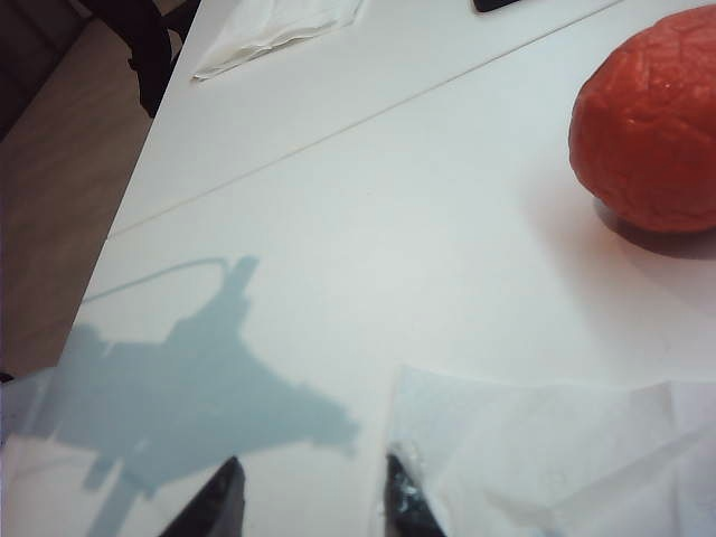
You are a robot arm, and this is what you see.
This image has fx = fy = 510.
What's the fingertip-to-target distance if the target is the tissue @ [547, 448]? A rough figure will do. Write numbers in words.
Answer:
ten centimetres
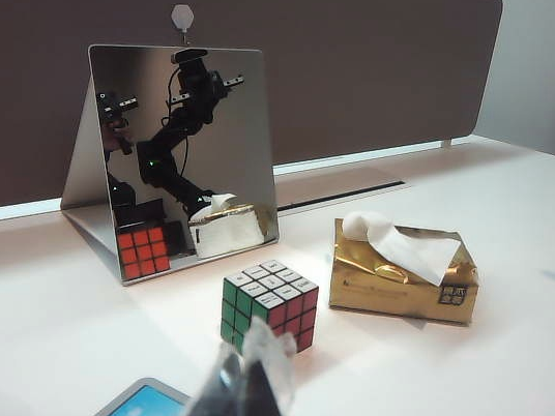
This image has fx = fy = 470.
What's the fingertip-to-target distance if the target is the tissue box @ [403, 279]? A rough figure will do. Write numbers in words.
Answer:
thirty-six centimetres
